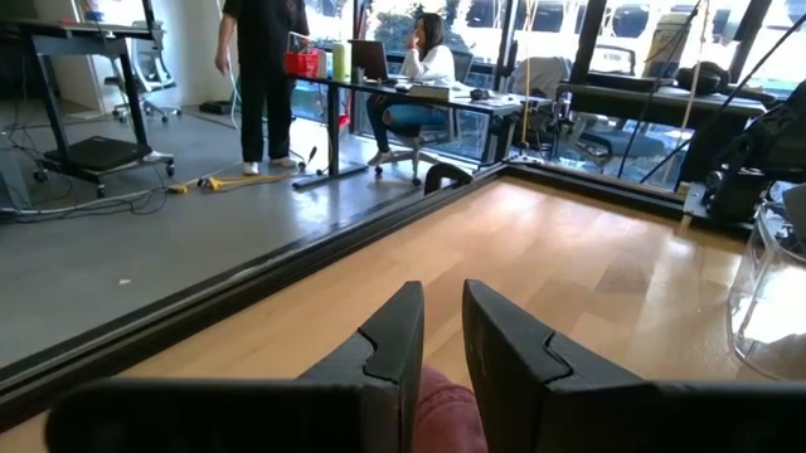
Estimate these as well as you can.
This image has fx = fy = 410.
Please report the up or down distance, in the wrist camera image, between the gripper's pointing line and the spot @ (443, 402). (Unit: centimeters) 12.0 centimeters down
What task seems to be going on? The gripper seems to be handling or reaching for a reddish item that shows between its fingers.
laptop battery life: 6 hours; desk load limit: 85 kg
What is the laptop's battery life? The laptop's battery life is 6 hours.
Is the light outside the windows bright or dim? Bright
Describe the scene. A black two-fingered gripper is over a light wood surface with a dark raised edge, and something reddish shows between its fingers. Beyond it is an office-like room with a gray floor, where one person sits at a desk with a laptop and another stands nearby in dark clothes. Large windows let in bright daylight, and there are office chairs and cables around the room.
